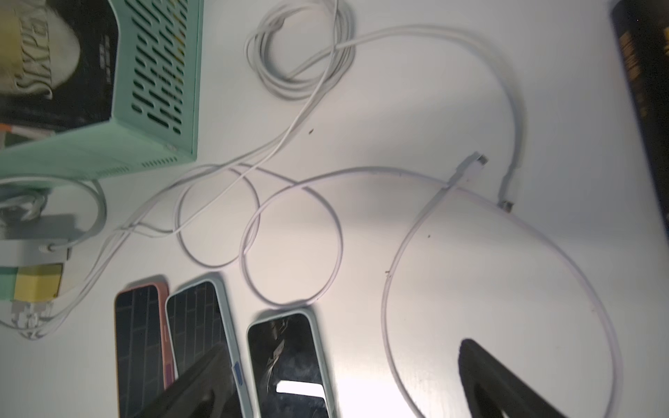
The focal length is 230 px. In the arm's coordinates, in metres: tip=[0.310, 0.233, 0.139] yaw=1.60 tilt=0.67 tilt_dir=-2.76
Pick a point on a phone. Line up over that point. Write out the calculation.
Phone: at (291, 379)
Going straight down, the gripper lands at: (374, 295)
Error right in the image ≈ -0.081 m
Error up in the image ≈ -0.076 m
Image right, in the arm's axes = (cos(yaw), sin(yaw)) = (cos(1.60), sin(1.60)) = (-0.029, 1.000)
Image up, in the arm's axes = (-sin(yaw), cos(yaw)) = (-1.000, -0.029)
Move = error right * image right + error up * image up = -0.081 * (-0.029, 1.000) + (-0.076) * (-1.000, -0.029) = (0.078, -0.079) m
Goal = tip + move = (0.310, 0.233) + (0.078, -0.079) = (0.388, 0.154) m
Length of the move = sqrt(0.078^2 + (-0.079)^2) = 0.111 m
Lined up before moving (within 0.02 m)? 0.111 >= 0.02, so no
